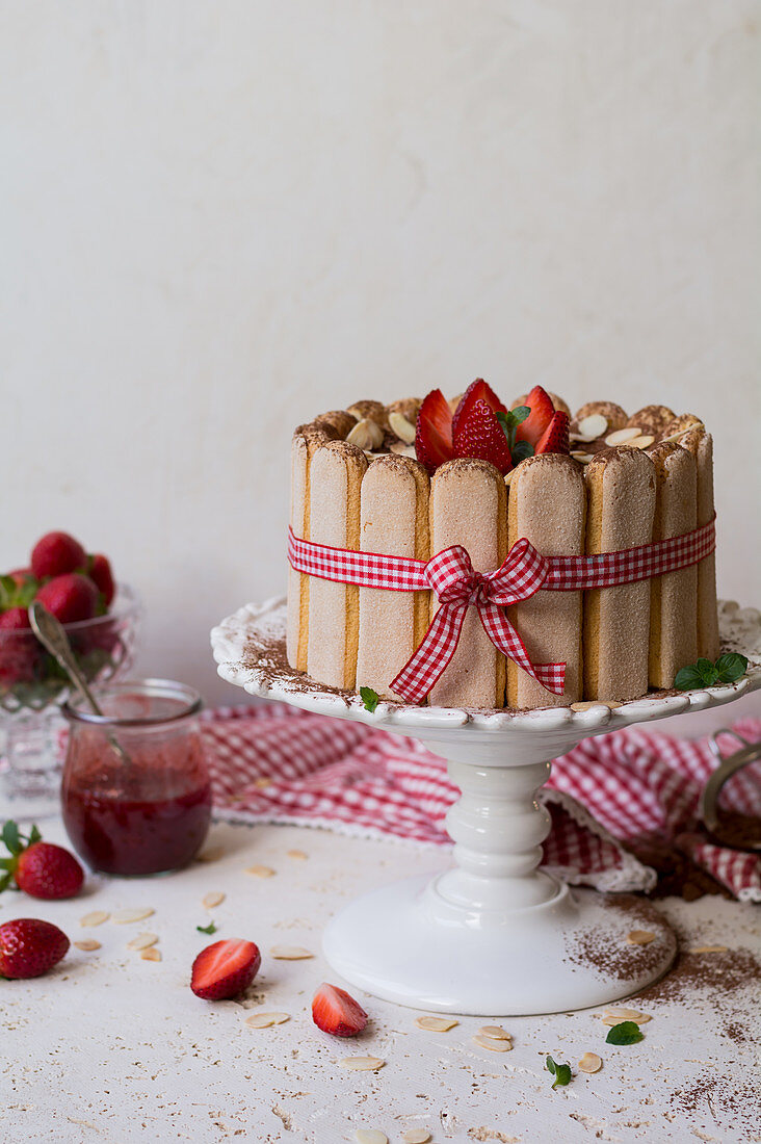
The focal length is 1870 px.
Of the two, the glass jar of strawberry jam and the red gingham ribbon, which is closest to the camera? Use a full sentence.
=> Weighing the glass jar of strawberry jam against the red gingham ribbon for camera distance, the nearer is the red gingham ribbon.
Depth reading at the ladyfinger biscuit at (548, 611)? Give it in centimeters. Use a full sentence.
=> In camera coordinates, the ladyfinger biscuit at (548, 611) has a depth of 72.9 cm.
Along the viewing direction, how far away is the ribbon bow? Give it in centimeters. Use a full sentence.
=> Looking through the camera, the ribbon bow is about 72.1 cm away.
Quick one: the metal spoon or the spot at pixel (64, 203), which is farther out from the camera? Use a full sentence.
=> Between the metal spoon and the spot at pixel (64, 203), the one that lies farther from the camera is the spot at pixel (64, 203).
